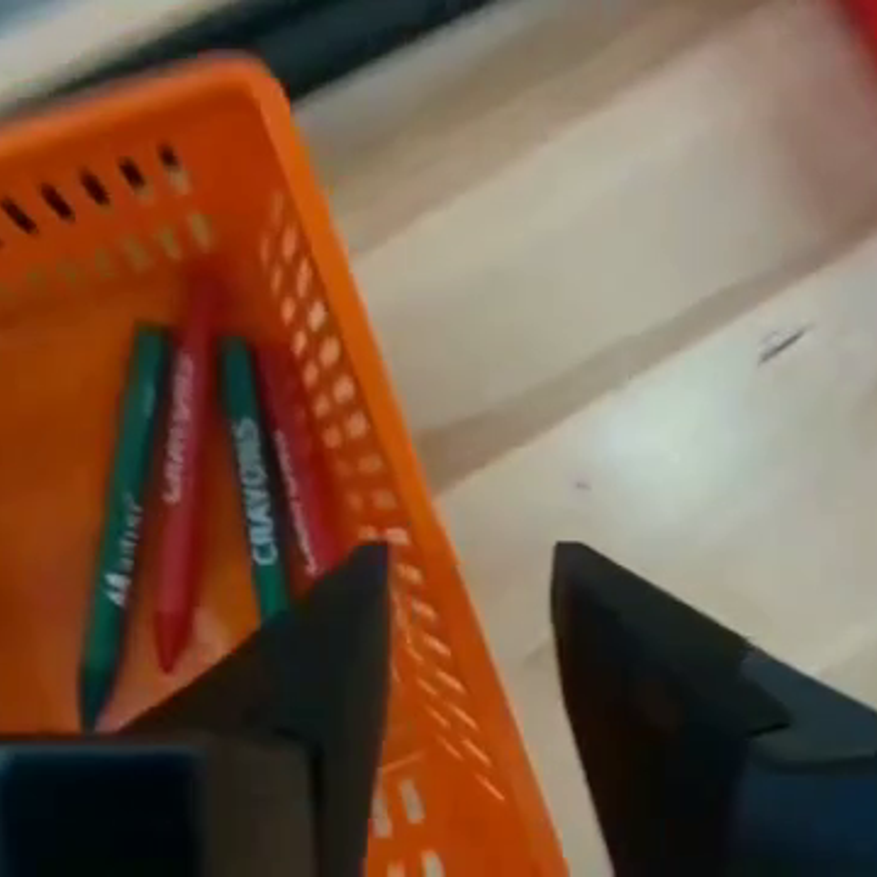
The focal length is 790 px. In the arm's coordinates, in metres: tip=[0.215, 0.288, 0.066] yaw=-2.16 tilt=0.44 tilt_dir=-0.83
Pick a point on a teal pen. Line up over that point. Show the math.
Teal pen: at (149, 349)
Spot straight below the gripper: (465, 572)
Gap right in the picture ~ -0.060 m
Gap up in the picture ~ 0.045 m
Picture right, in the arm's axes = (cos(yaw), sin(yaw)) = (cos(-2.16), sin(-2.16)) = (-0.556, -0.831)
Picture up, in the arm's axes = (-sin(yaw), cos(yaw)) = (0.831, -0.556)
Move = gap right * picture right + gap up * picture up = -0.060 * (-0.556, -0.831) + 0.045 * (0.831, -0.556) = (0.071, 0.025) m
Target = tip + move = (0.215, 0.288) + (0.071, 0.025) = (0.286, 0.313) m
Distance to move = sqrt(0.071**2 + 0.025**2) = 0.075 m
Lined up already (within 0.02 m)? 0.075 >= 0.02, so no
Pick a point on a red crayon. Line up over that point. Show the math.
Red crayon: at (176, 593)
Spot straight below the gripper: (465, 572)
Gap right in the picture ~ -0.054 m
Gap up in the picture ~ -0.007 m
Picture right, in the arm's axes = (cos(yaw), sin(yaw)) = (cos(-2.16), sin(-2.16)) = (-0.556, -0.831)
Picture up, in the arm's axes = (-sin(yaw), cos(yaw)) = (0.831, -0.556)
Move = gap right * picture right + gap up * picture up = -0.054 * (-0.556, -0.831) + (-0.007) * (0.831, -0.556) = (0.024, 0.049) m
Target = tip + move = (0.215, 0.288) + (0.024, 0.049) = (0.239, 0.337) m
Distance to move = sqrt(0.024**2 + 0.049**2) = 0.055 m
Lined up already (within 0.02 m)? 0.055 >= 0.02, so no
